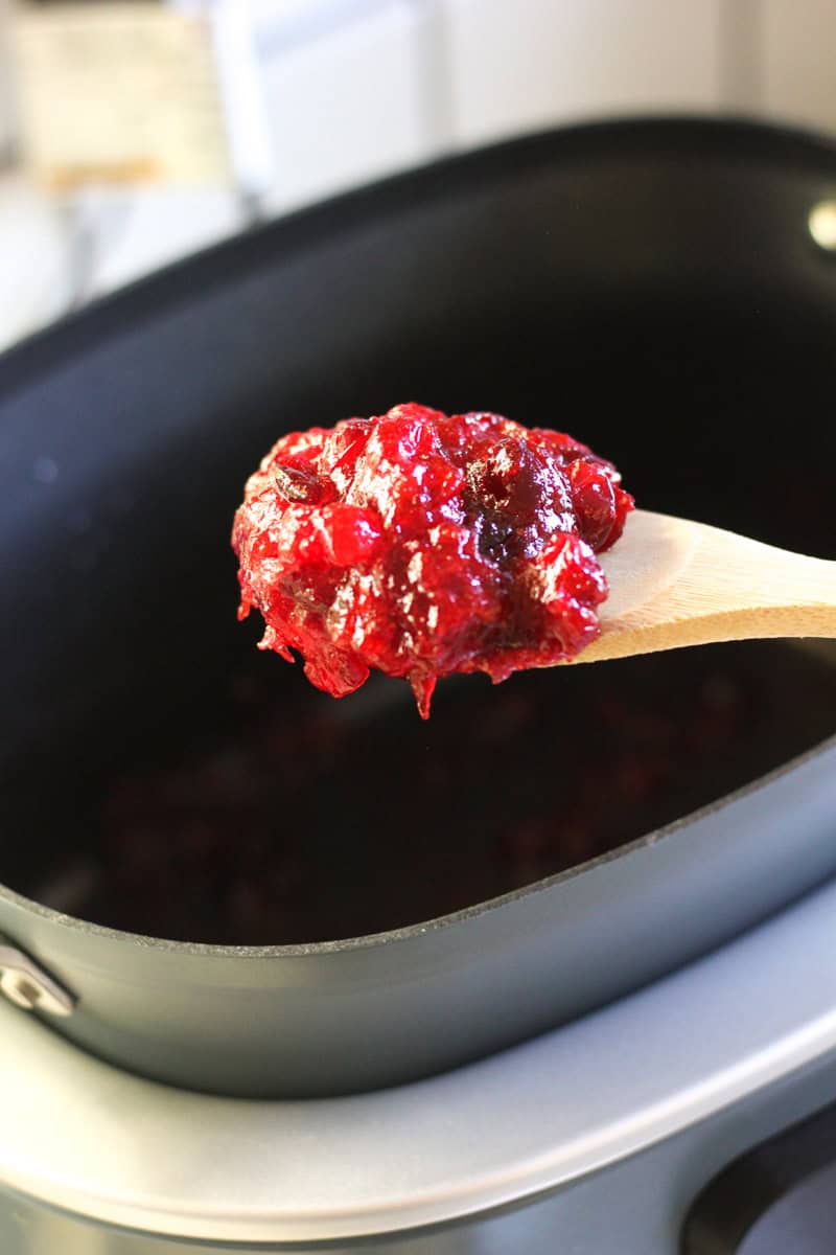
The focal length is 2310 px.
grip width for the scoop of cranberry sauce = 7.0 centimeters.
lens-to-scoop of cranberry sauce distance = 41.4 centimeters.
